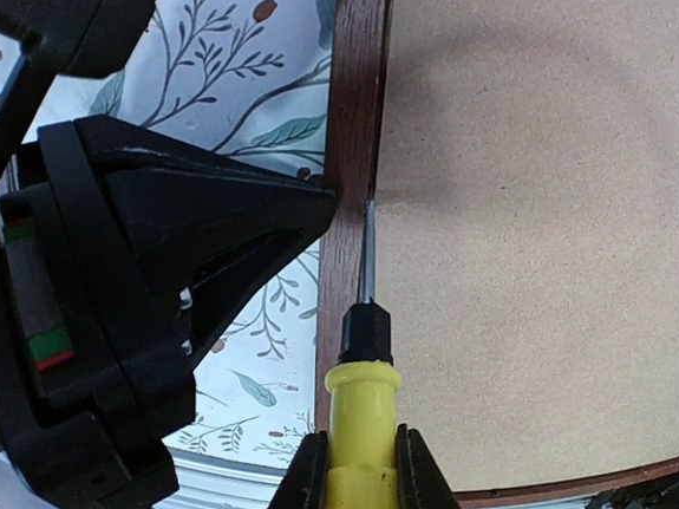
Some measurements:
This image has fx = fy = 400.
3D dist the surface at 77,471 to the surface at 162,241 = 4.0 centimetres.
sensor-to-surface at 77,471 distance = 3.8 centimetres.
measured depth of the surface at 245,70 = 12.8 centimetres.
